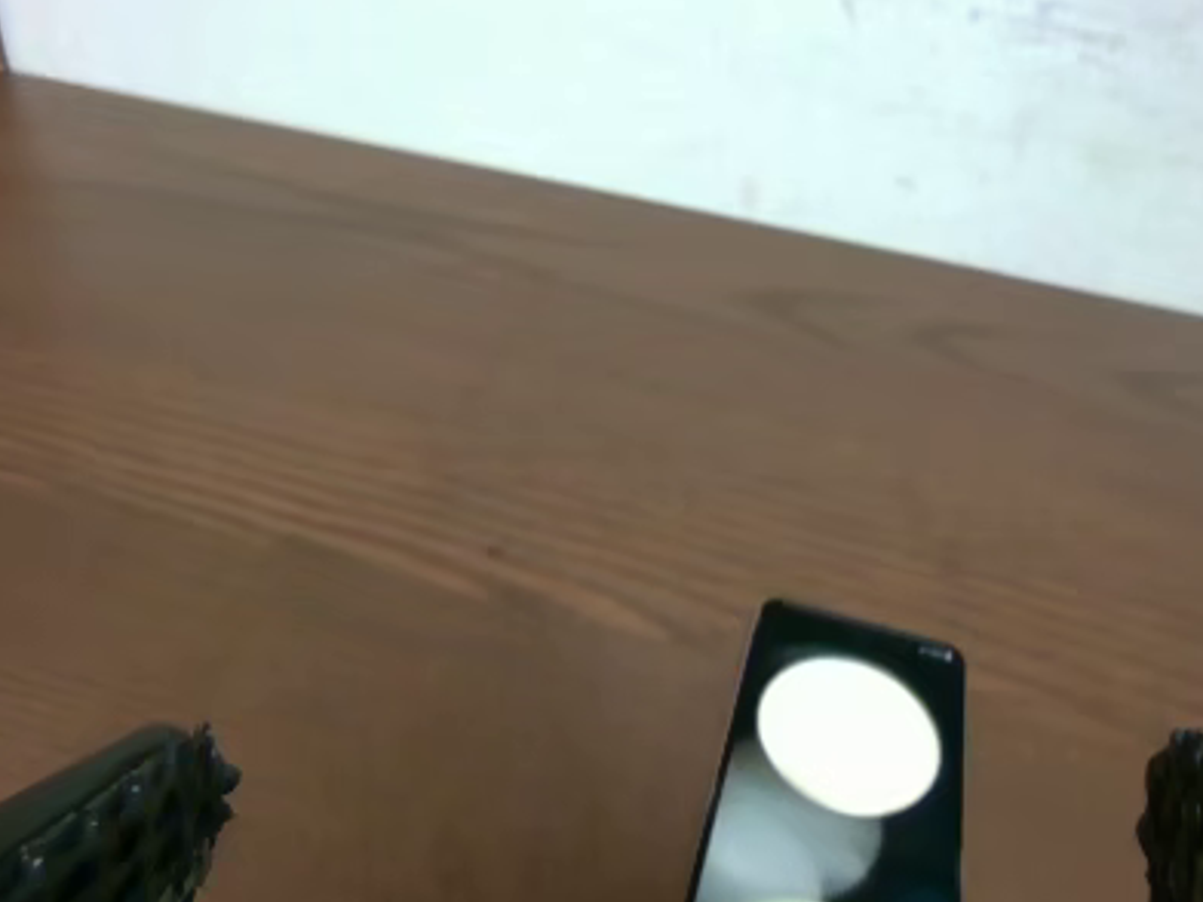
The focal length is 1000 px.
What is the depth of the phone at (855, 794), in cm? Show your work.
Real size ≈ 7.2 cm
Edge pixels: (716, 792), (962, 797)
Size in pixels = √((962 - 716)² + (797 - 792)²) = 246 px
Depth = focal length · real size / size in pixels = 1000 · 7.2 / 246 = 29.3 cm
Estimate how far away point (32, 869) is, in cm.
7.1
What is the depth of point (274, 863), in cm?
24.8
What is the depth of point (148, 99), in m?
0.64
